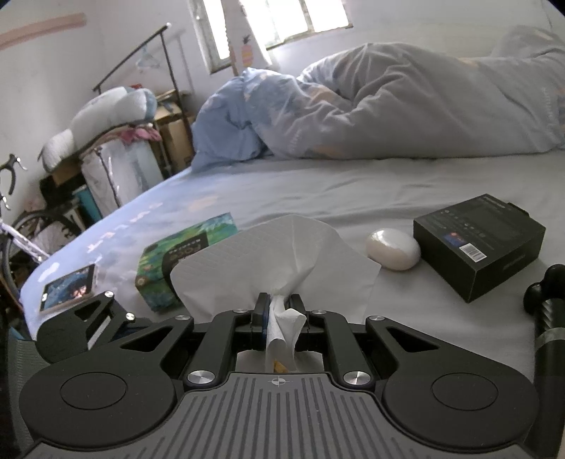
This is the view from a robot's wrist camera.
The estimated depth of the surface at 73,204 from the camera is 118.0 centimetres.
Between the surface at 73,204 and the surface at 283,82, the distance is 134.3 centimetres.
The range from the camera to the surface at 390,290 is 21.9 centimetres.
Out of the surface at 335,44 and the surface at 189,147, closest to the camera is the surface at 335,44.
From where the picture was taken, the surface at 298,317 is about 9.9 centimetres away.
The depth of the surface at 327,338 is 7.9 centimetres.
